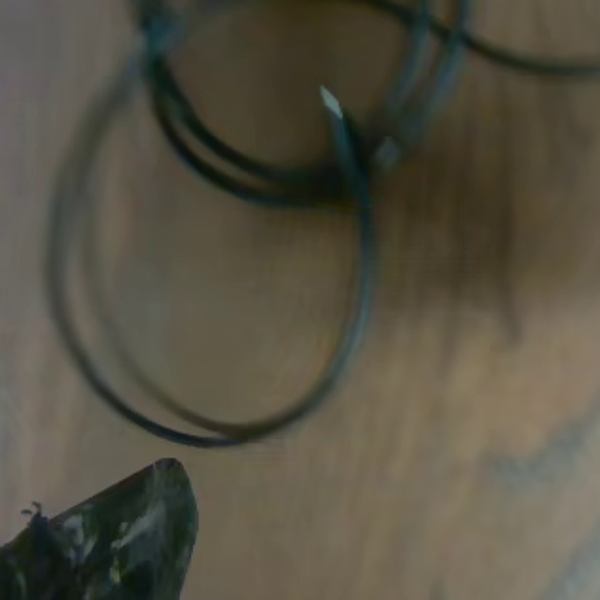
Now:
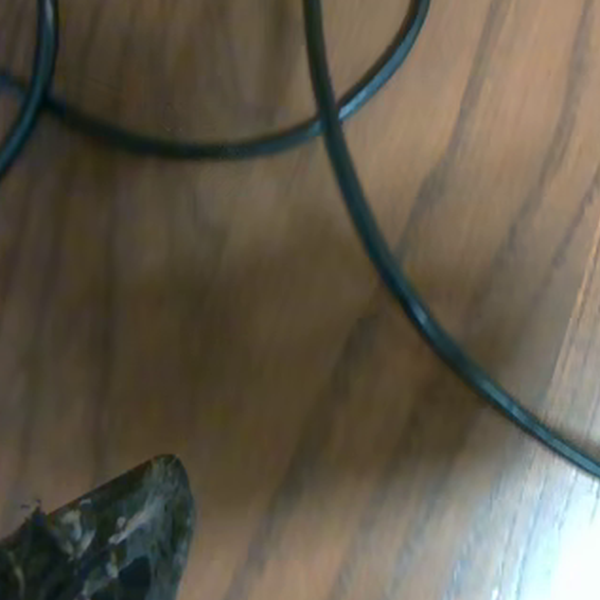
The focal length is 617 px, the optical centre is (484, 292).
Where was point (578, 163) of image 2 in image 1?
out of view
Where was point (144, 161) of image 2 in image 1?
[530, 79]
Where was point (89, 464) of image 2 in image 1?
[500, 304]
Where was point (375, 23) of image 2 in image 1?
out of view
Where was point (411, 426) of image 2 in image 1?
out of view
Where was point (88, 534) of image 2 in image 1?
on the gripper
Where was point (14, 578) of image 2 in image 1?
on the gripper
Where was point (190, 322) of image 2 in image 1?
[567, 203]
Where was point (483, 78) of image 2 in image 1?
out of view
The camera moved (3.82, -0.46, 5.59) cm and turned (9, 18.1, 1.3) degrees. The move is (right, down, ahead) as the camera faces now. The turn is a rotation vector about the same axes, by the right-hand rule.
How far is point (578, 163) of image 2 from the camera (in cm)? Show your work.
Match in image 1: out of view, so can't triangulate
Depth ≈ 18.0 cm
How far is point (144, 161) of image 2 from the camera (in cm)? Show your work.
Match in image 1: (530, 79)
Lens distortion: small
With the camera's turn undone = (530, 79) rotated by (-9, -18.1, -1.3) degrees = (330, 180)
Parallax in x = 330 - 144 = 186 px
Pixels from centre = 330 - 484 = -154 px
Depth = (focal length · move right - pixels from centre · move ahead) / parallax = (617 · 3.82 - (-154) · 5.59) / 186 = (2356.94 - (-860.86)) / 186 = 3217.8 / 186 = 17.3 cm
